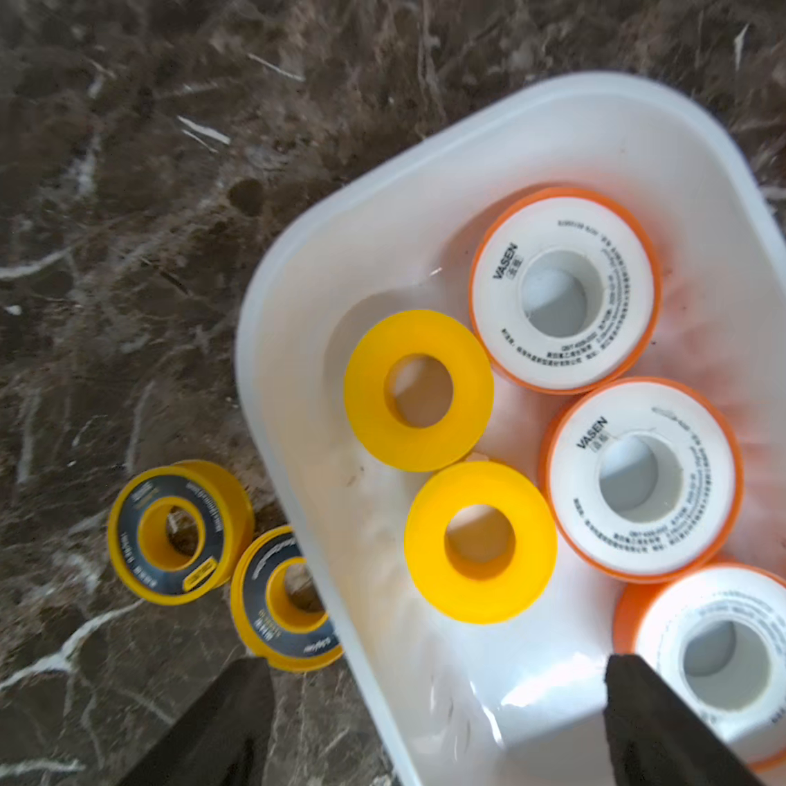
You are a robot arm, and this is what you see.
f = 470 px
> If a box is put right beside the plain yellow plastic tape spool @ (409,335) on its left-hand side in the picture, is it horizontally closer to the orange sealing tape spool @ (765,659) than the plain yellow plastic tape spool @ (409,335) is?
No
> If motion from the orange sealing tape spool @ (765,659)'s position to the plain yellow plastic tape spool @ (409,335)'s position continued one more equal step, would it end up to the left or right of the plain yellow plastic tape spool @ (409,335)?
Left
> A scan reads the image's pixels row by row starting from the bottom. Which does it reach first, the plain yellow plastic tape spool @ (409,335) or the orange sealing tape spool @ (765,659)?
The orange sealing tape spool
